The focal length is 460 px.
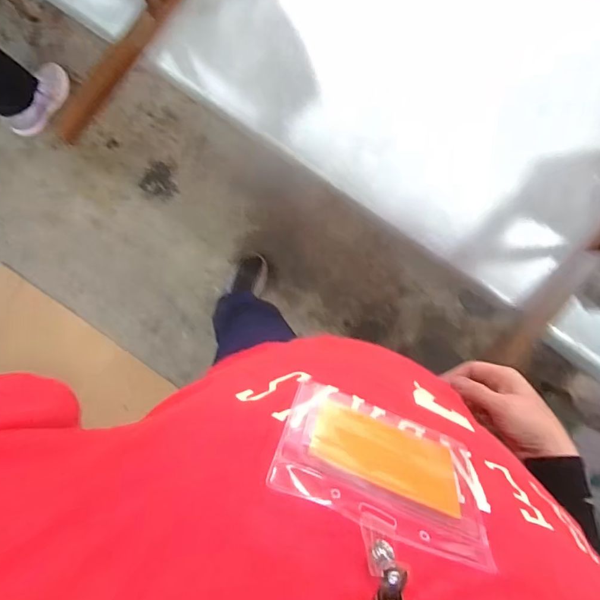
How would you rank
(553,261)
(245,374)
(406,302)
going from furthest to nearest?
(406,302) > (553,261) > (245,374)

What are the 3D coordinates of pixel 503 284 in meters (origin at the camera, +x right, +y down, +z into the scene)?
(0.325, -0.026, 0.719)

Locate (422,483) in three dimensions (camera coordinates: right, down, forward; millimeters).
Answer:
(61, 89, 230)

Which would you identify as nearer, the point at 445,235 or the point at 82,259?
the point at 445,235

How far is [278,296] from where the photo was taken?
1.474m

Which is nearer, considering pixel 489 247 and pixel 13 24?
pixel 489 247

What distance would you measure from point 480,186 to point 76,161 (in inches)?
51.58

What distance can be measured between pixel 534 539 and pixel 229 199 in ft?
4.489

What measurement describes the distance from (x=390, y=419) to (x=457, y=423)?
6.3 centimetres

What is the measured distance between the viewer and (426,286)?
4.539 ft

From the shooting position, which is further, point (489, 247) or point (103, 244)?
point (103, 244)

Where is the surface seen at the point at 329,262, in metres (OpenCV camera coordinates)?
(0.094, -0.122, 1.427)

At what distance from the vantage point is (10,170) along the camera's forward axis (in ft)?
4.953

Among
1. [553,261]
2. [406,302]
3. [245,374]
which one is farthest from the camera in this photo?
[406,302]

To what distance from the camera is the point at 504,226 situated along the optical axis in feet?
2.360

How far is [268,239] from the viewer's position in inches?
58.15

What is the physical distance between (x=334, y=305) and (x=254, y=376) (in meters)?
1.159

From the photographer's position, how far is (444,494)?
228mm

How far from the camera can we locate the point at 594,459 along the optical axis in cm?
103.8

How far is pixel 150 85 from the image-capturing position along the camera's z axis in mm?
1403

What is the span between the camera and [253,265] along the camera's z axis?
1.414 meters

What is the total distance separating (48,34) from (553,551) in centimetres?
185.5
